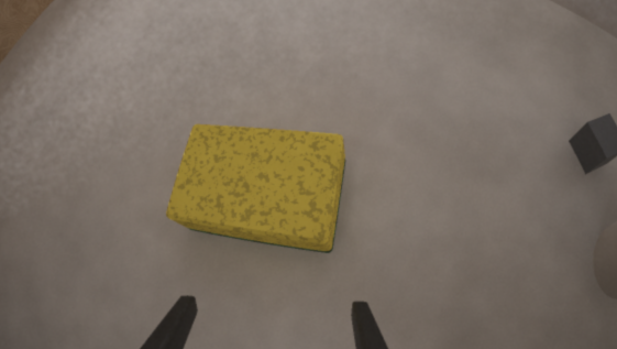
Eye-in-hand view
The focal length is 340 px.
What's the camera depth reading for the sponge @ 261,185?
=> 176 mm
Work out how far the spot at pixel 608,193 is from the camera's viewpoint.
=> 172 mm
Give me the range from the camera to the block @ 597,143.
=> 161 mm
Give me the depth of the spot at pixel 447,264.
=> 177 mm
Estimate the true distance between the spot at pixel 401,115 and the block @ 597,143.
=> 137 mm
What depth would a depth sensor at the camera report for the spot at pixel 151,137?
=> 241 mm
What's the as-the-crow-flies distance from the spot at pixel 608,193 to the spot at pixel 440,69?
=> 156 mm
